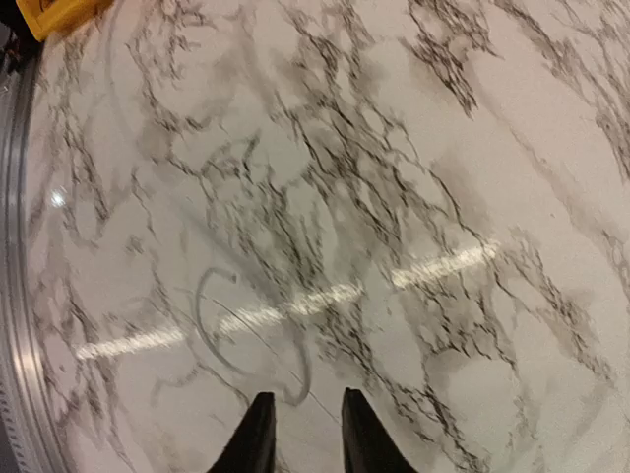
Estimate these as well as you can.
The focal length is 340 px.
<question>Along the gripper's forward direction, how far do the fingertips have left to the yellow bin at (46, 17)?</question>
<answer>Something like 26.9 cm.</answer>
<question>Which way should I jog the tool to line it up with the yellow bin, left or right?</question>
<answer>Left, I think.</answer>
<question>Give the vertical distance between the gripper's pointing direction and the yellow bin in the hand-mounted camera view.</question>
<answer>You need 19.8 cm up.</answer>
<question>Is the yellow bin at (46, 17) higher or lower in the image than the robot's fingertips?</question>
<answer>In the image, the yellow bin at (46, 17) appears higher than the robot's fingertips.</answer>
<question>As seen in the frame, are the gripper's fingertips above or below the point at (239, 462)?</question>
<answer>The gripper's fingertips appear above the point at (239, 462) in the frame.</answer>
